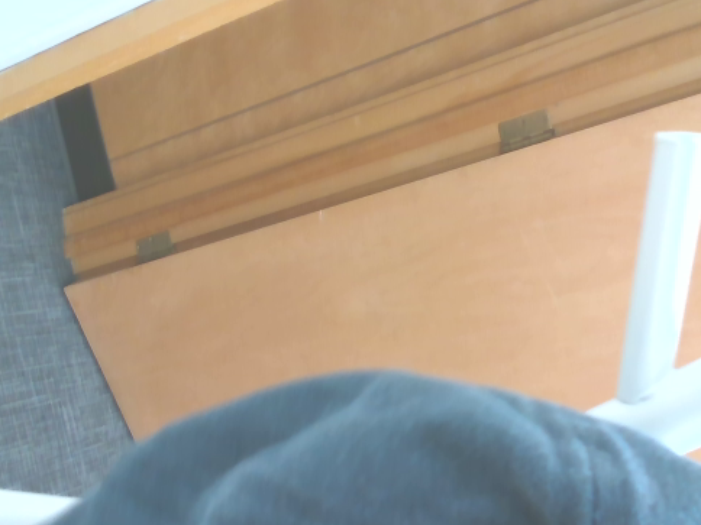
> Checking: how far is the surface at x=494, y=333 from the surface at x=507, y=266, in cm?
12 centimeters
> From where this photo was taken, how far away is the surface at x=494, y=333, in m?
1.44 meters
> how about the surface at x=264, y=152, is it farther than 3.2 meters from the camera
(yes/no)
No
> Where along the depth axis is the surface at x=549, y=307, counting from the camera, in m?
1.38 meters
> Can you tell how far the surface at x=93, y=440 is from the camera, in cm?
183 centimeters
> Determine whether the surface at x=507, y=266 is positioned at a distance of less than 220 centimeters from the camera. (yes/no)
Yes
